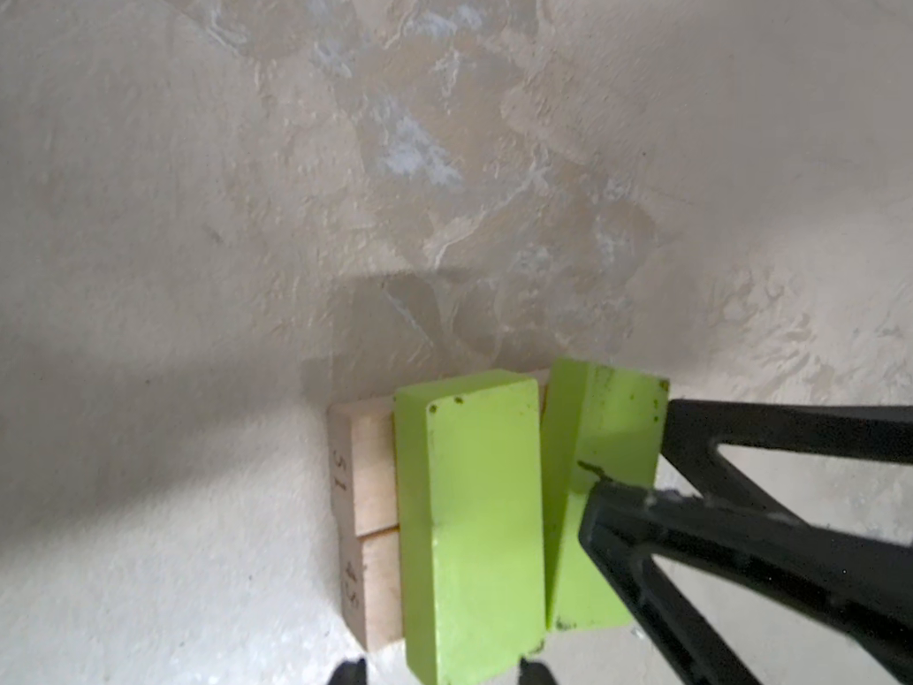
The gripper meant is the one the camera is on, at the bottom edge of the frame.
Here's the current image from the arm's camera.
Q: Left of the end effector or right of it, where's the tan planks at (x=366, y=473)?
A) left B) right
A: A
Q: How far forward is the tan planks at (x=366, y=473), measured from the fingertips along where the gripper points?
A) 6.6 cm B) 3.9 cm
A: B
